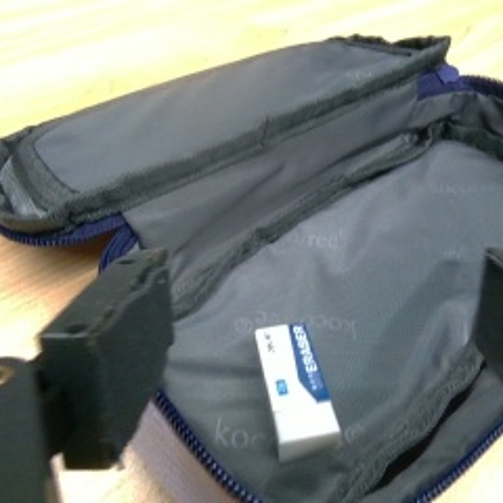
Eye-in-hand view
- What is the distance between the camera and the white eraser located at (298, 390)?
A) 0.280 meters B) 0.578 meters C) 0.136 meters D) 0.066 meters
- C
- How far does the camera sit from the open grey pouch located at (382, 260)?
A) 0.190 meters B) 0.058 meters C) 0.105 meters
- A
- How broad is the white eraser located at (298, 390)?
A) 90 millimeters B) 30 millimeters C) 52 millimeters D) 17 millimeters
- D
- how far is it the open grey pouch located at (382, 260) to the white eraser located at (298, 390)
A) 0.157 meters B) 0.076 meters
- B
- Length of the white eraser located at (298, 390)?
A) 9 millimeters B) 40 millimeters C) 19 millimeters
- B
